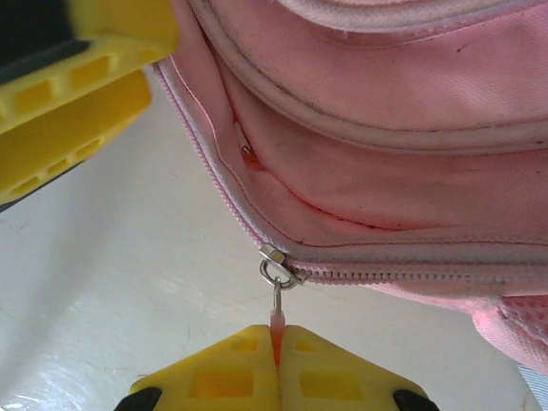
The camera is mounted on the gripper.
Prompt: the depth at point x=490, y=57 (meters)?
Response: 0.124 m

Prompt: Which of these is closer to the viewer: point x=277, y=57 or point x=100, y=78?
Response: Point x=100, y=78

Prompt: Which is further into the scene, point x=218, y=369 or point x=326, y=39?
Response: Point x=326, y=39

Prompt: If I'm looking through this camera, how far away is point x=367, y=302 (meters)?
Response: 0.161 m

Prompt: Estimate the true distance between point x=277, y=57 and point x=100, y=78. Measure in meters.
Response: 0.072 m

